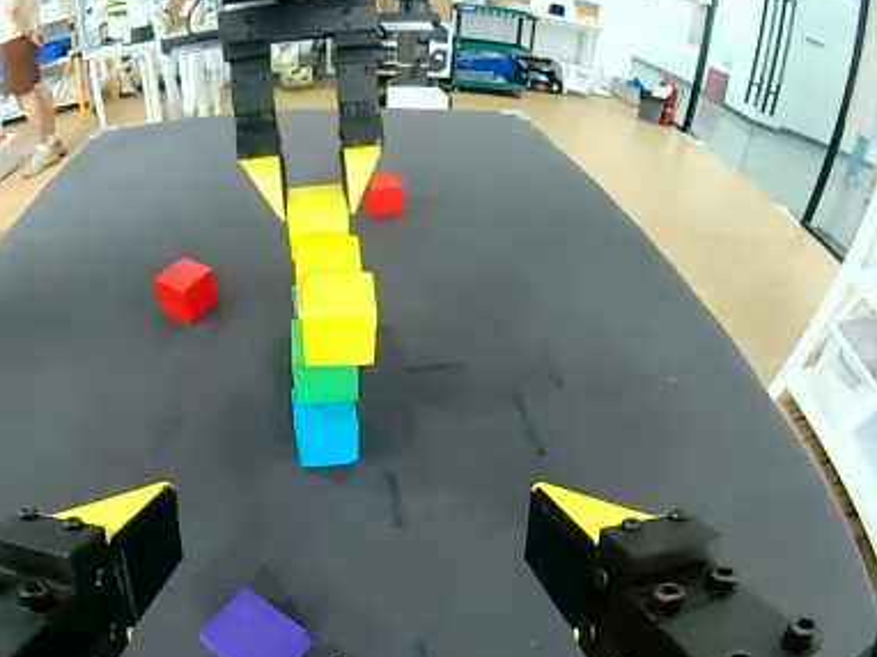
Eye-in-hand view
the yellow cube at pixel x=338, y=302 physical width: 3.1 cm
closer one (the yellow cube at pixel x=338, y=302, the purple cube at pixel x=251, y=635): the purple cube
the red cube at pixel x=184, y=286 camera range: 30.5 cm
